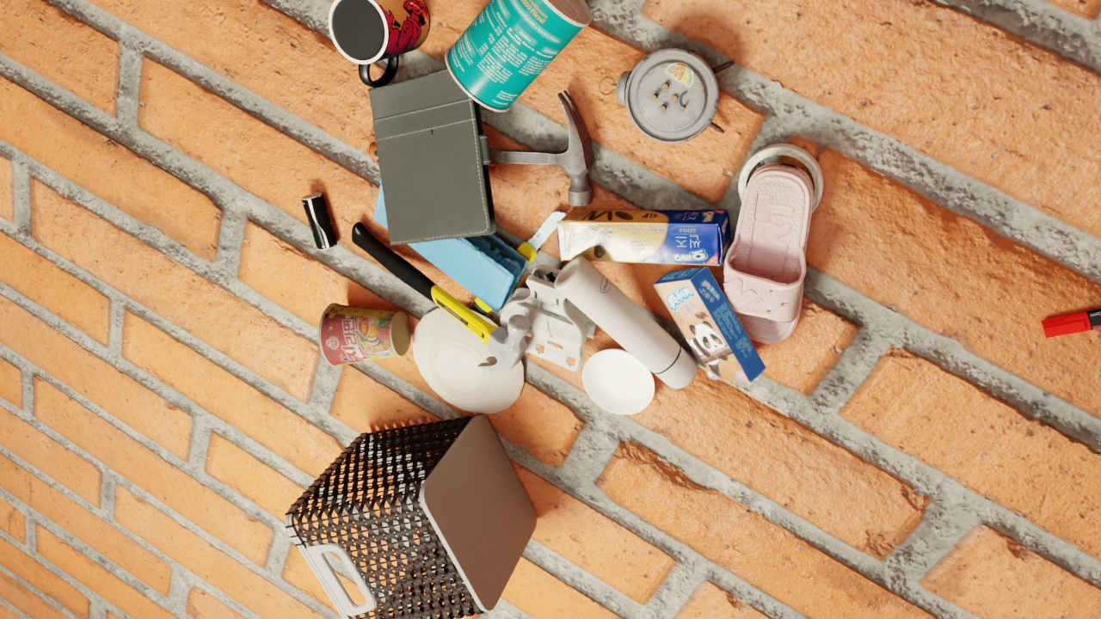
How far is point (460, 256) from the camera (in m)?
1.066
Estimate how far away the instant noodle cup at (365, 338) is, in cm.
119.9
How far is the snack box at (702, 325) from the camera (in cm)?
98.2
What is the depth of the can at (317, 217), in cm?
117.3
